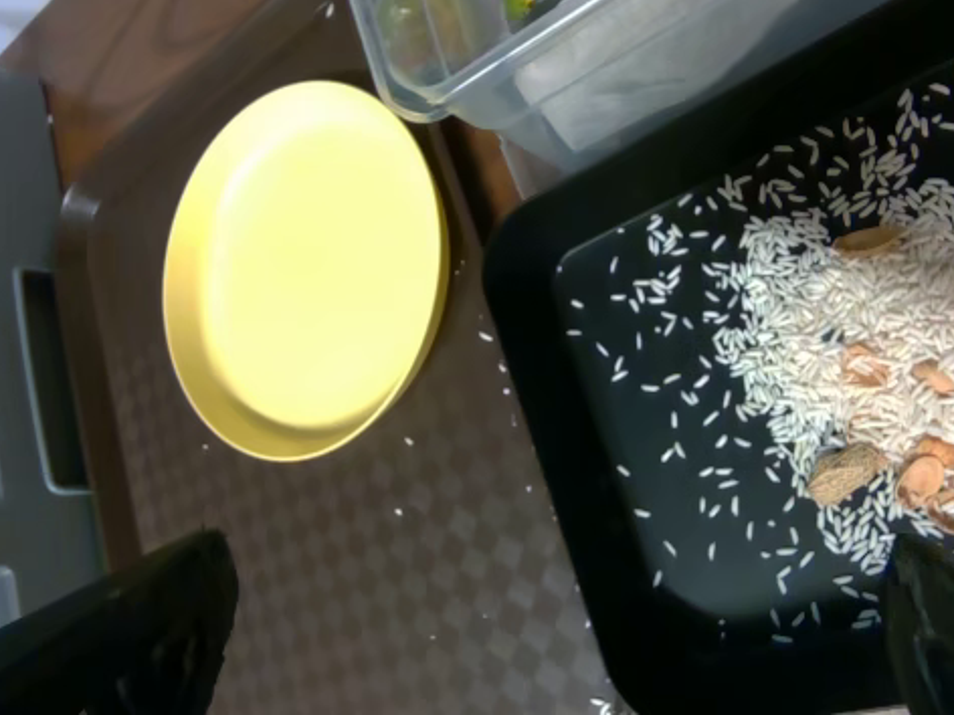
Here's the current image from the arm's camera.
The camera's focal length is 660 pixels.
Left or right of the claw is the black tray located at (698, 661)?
I'm going with right.
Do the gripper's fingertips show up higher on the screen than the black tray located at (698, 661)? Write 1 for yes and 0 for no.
1.
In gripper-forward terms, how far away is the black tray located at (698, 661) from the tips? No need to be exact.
Approx. 4 in.
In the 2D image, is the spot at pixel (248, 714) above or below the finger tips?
In the 2D image, the spot at pixel (248, 714) is below the finger tips.
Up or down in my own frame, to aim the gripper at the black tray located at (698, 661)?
It's down.
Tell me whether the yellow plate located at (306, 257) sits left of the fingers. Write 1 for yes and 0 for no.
1
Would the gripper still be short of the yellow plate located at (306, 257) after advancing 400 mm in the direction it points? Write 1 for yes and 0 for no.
0
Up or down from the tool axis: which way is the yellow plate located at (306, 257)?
Move the gripper down.
